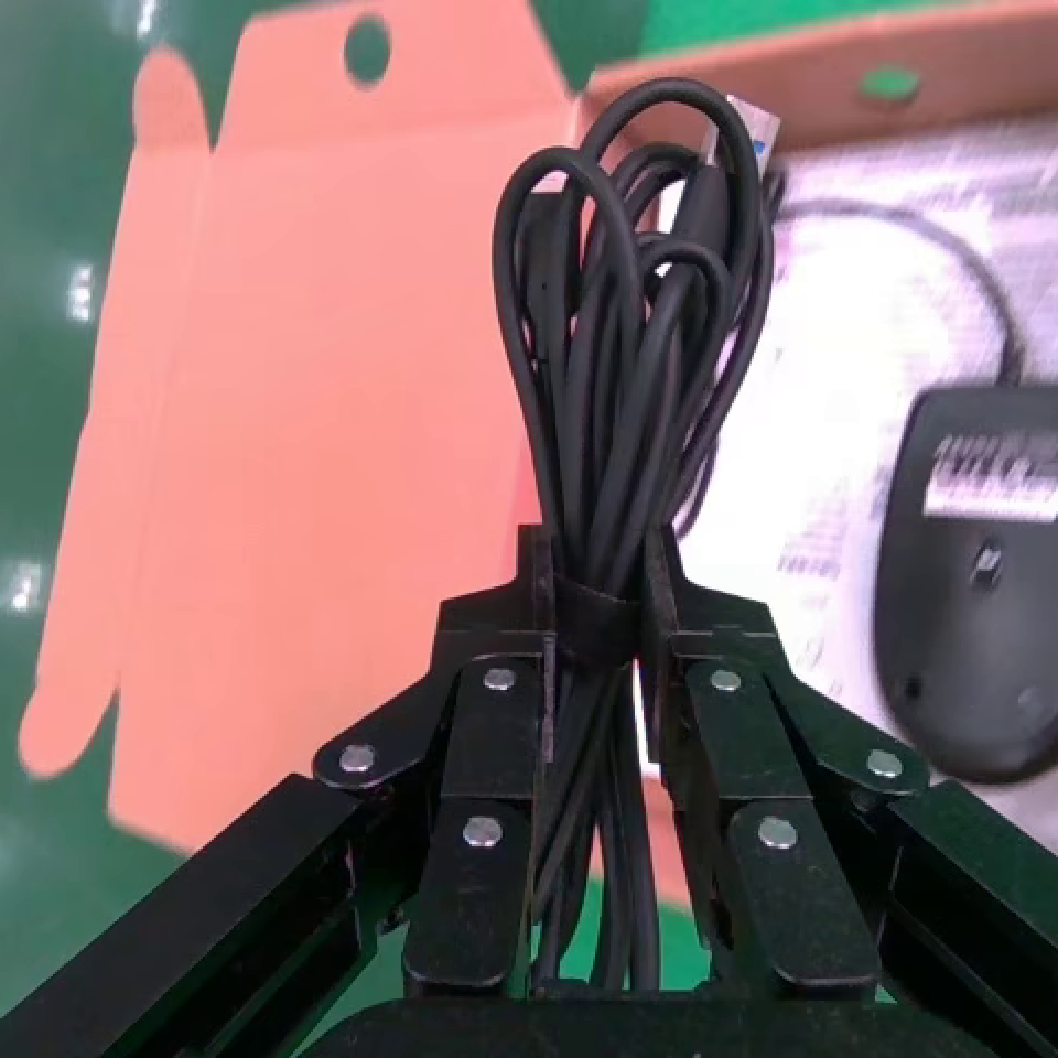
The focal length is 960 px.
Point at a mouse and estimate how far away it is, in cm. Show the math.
Position in the image: (999, 530)
Edges: (996, 386), (996, 783)
Size in the image = 783 - 386 = 397 px
Real size: about 10.0 cm
Distance from the camera = focal length * real size / size in the image = 960 * 10.0 / 397 = 24.2 cm
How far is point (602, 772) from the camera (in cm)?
15.7
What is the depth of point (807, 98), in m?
0.270
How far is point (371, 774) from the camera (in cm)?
10.5
